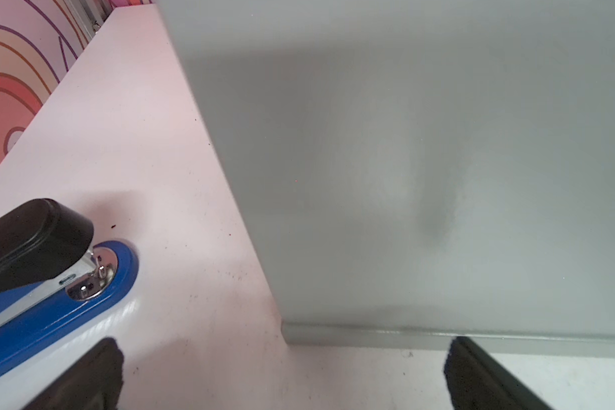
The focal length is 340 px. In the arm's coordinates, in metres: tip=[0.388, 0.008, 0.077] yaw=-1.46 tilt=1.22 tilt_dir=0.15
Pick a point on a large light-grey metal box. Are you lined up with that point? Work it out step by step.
Large light-grey metal box: at (477, 81)
Spot straight below the gripper: (298, 407)
Offset right in the image ≈ 0.039 m
Offset up in the image ≈ 0.019 m
Image right, in the arm's axes = (cos(yaw), sin(yaw)) = (cos(-1.46), sin(-1.46)) = (0.111, -0.994)
Image up, in the arm's axes = (-sin(yaw), cos(yaw)) = (0.994, 0.111)
Move = offset right × image right + offset up × image up = 0.039 × (0.111, -0.994) + 0.019 × (0.994, 0.111) = (0.023, -0.037) m
Goal = tip + move = (0.388, 0.008) + (0.023, -0.037) = (0.411, -0.029) m
Length of the move = √(0.023² + (-0.037)²) = 0.044 m
Lined up (within 0.02 m)? 0.044 ≥ 0.02, so no
